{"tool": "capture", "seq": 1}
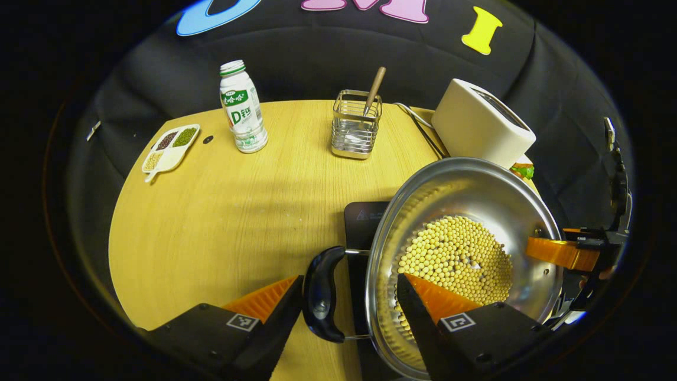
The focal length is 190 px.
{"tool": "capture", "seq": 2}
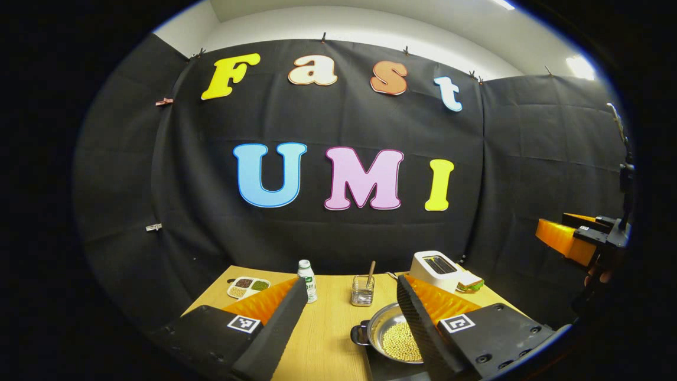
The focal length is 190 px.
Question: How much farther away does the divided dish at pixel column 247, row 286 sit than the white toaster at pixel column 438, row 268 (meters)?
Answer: Approximately 0.088 m.

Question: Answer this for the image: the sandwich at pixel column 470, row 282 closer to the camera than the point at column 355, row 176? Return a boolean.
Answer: True

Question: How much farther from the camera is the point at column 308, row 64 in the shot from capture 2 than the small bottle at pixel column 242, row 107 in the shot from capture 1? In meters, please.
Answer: 0.490 m.

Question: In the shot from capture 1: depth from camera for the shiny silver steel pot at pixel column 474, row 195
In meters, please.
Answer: Approximately 0.191 m.

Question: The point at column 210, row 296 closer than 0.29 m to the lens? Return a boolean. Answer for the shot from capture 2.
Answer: False

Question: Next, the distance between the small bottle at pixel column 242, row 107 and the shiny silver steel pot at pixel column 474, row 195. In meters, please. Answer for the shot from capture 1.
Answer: Approximately 0.361 m.

